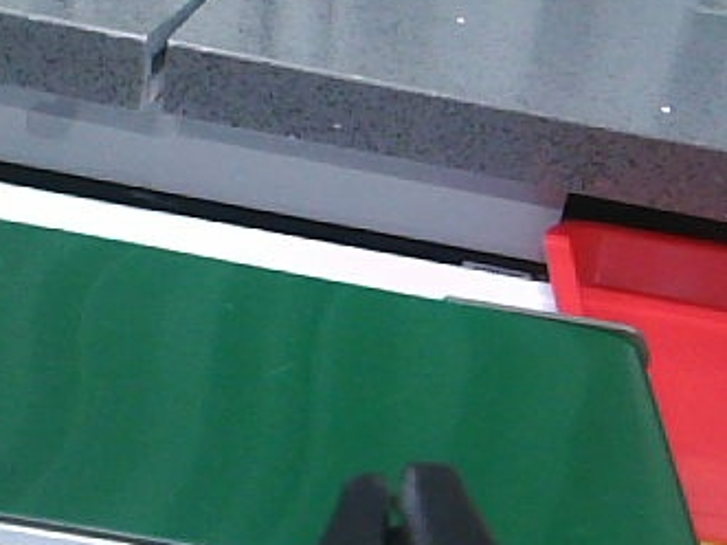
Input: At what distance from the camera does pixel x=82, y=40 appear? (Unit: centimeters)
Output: about 52.9 centimeters
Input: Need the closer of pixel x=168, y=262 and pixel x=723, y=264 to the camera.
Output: pixel x=168, y=262
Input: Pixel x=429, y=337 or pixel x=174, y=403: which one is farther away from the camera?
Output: pixel x=429, y=337
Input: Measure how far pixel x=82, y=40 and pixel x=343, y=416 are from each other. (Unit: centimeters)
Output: about 29.4 centimeters
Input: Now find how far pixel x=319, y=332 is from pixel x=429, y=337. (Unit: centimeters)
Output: about 3.8 centimeters
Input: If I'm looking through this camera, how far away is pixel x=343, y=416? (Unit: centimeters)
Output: about 31.6 centimeters
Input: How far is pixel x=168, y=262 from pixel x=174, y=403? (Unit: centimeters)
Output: about 8.3 centimeters
